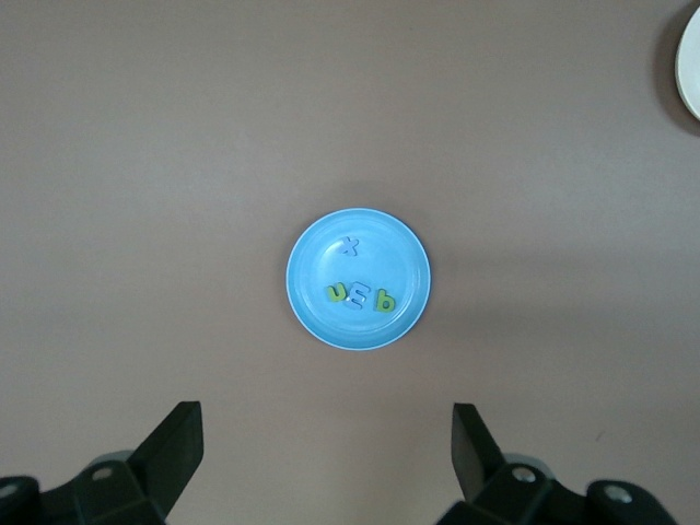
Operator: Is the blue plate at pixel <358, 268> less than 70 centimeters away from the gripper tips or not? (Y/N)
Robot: Y
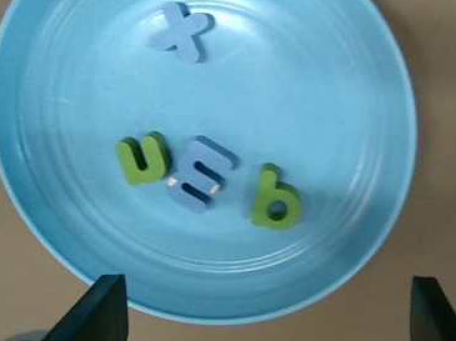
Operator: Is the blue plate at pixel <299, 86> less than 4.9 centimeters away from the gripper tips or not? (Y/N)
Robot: N
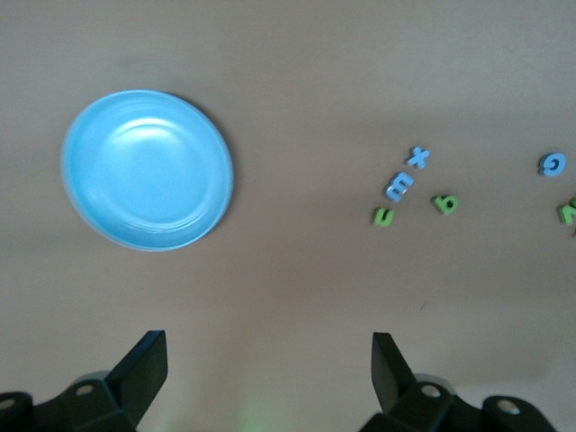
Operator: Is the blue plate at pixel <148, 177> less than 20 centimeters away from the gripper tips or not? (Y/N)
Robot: N
